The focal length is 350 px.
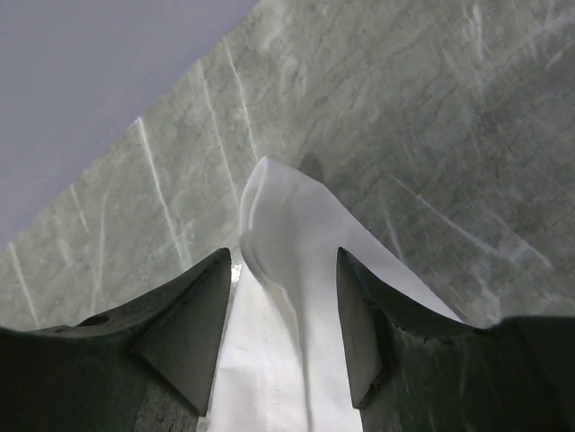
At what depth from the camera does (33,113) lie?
0.15m

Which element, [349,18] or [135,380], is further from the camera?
[349,18]

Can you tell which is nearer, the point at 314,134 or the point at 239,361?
the point at 314,134

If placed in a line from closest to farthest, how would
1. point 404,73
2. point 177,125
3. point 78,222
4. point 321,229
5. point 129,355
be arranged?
point 129,355 → point 404,73 → point 321,229 → point 177,125 → point 78,222

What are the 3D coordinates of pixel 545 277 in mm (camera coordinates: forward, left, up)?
(132, -95, -24)

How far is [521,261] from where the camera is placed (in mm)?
134

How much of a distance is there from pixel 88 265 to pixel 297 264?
144mm

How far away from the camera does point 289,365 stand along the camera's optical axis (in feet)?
0.59

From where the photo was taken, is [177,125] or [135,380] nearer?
[135,380]

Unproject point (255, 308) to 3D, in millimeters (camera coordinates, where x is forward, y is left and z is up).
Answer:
(180, 20, -48)

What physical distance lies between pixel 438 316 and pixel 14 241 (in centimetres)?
28.2

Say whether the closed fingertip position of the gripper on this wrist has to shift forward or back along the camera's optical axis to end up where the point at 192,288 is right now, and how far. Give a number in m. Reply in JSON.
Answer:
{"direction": "back", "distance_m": 0.050}

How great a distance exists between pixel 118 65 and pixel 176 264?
10.2cm

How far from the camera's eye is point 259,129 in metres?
0.16

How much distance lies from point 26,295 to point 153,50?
0.683 ft

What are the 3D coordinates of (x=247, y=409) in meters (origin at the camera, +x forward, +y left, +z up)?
(0.196, 0.026, -0.109)

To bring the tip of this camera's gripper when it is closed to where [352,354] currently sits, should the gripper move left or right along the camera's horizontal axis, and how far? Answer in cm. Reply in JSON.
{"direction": "right", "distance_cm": 2.3}

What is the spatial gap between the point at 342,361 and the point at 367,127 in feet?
0.36

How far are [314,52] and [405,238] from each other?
3.40 inches

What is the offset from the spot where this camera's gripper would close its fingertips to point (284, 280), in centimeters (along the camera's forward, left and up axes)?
(1.4, -0.1, -1.2)

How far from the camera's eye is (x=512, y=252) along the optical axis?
0.442ft

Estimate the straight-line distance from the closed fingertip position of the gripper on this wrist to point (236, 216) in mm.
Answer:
39

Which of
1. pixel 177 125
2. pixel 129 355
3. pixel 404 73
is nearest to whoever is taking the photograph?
pixel 129 355

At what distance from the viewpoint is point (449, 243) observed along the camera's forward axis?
0.467ft

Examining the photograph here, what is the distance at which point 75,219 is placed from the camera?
8.56 inches

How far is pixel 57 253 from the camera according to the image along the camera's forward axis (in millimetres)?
230

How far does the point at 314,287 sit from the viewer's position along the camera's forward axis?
6.46 inches
